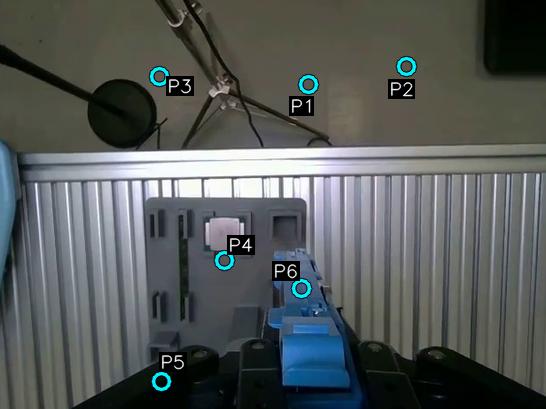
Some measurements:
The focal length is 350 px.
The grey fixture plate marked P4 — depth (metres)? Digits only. 0.45
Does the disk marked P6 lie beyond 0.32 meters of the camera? No.
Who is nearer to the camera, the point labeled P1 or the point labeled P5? point labeled P5
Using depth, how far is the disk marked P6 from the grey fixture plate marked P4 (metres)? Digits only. 0.30
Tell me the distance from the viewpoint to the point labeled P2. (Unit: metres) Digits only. 1.26
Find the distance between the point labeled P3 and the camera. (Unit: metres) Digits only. 1.25
